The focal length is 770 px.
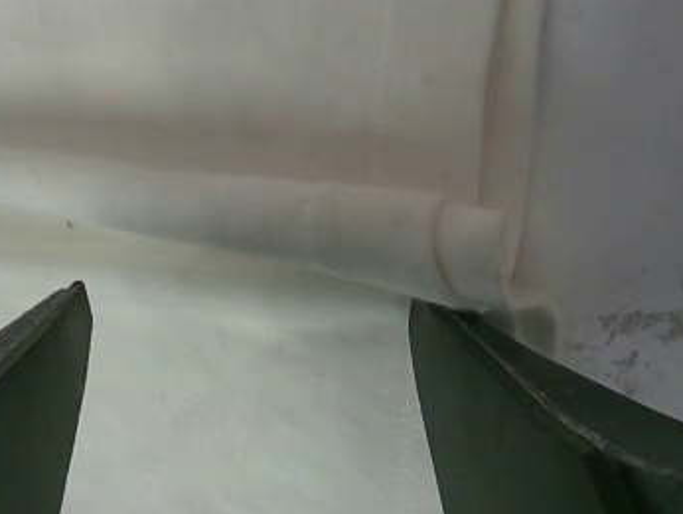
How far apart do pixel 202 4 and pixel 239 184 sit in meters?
0.04

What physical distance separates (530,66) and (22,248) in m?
0.13

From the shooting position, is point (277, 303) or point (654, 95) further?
point (277, 303)

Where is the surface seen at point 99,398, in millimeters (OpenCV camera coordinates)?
(-64, 37, 200)

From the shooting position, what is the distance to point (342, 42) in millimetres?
142

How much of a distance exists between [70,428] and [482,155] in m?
0.09

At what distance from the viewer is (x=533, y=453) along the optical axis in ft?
0.30

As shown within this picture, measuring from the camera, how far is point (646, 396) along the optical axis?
0.14 meters

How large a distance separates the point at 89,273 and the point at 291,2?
86mm

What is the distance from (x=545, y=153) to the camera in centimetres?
13.7

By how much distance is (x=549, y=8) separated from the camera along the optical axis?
12.9cm

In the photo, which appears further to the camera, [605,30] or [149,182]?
[149,182]

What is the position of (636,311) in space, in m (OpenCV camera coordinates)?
(0.051, 0.009, 0.141)

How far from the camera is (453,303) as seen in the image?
139 millimetres

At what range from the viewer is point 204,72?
6.13 inches

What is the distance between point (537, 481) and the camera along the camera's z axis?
90 millimetres

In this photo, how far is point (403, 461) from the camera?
0.17 metres

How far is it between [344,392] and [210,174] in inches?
2.14

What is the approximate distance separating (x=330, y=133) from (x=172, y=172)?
3.9 centimetres

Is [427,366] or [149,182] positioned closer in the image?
[427,366]

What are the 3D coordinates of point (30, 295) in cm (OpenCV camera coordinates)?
(-8.2, 1.0, 19.8)
